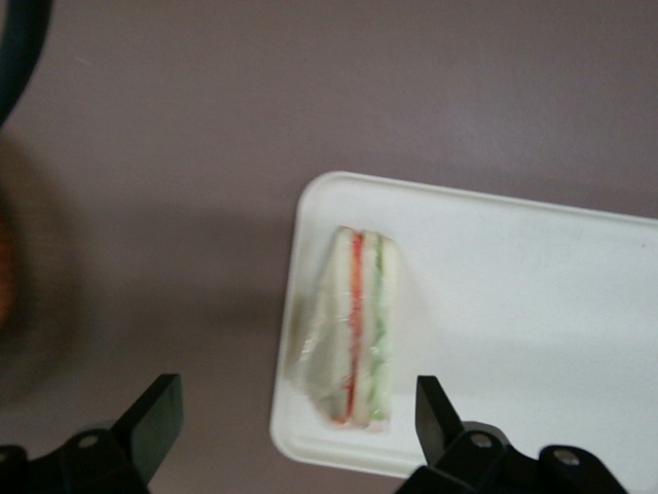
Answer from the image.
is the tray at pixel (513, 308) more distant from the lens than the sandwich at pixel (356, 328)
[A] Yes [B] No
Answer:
A
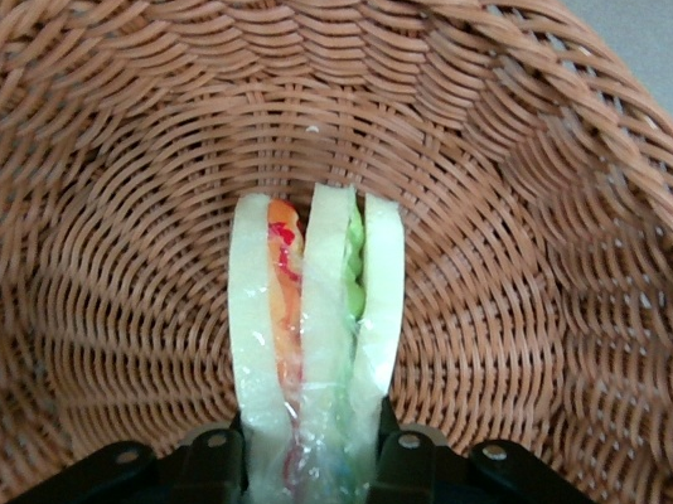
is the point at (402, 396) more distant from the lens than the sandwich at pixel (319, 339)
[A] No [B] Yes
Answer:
B
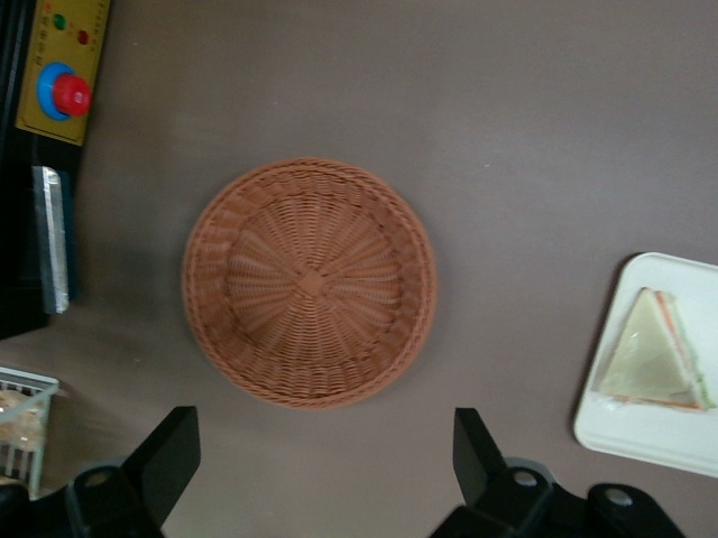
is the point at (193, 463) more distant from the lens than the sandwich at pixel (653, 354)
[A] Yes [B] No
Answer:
B
